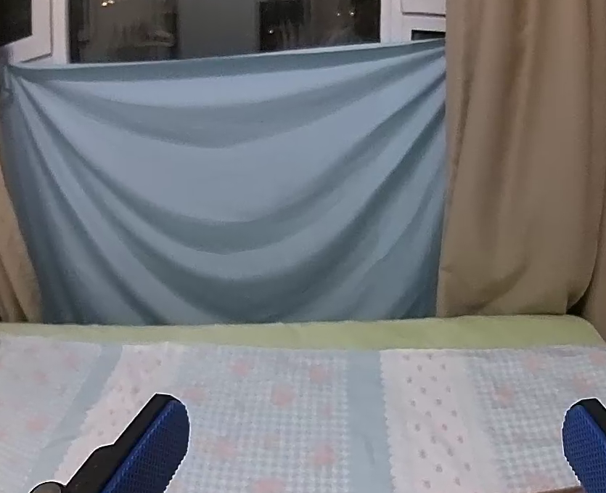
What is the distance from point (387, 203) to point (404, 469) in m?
0.66

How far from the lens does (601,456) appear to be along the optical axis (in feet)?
0.24

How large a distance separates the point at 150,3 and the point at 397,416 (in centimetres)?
117.7

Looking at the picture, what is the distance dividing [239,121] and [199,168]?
0.495 ft

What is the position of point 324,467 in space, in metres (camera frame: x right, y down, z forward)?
(0.025, 0.363, 0.672)

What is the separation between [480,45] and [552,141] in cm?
24.4

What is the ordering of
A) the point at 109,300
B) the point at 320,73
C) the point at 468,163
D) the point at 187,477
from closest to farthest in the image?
the point at 187,477 < the point at 468,163 < the point at 320,73 < the point at 109,300

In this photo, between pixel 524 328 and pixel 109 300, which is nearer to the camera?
pixel 524 328

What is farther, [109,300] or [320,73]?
[109,300]

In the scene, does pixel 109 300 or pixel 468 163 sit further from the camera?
pixel 109 300

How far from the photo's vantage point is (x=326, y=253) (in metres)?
1.14

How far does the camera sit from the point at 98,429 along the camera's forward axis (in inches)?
30.24

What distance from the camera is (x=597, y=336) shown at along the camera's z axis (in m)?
0.90

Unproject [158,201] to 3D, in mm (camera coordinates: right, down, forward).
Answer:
(-375, -118, 1111)

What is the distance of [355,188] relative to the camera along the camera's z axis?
3.523 feet

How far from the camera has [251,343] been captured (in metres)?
1.01

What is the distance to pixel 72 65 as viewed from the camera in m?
1.00

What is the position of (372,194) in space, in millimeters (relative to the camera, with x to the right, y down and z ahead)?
(167, -126, 1068)

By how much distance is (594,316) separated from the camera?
0.91 meters

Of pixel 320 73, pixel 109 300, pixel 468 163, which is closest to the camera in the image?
pixel 468 163

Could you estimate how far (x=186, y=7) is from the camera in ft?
3.40

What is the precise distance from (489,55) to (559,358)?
67.3 cm

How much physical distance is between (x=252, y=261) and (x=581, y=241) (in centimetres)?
80.0
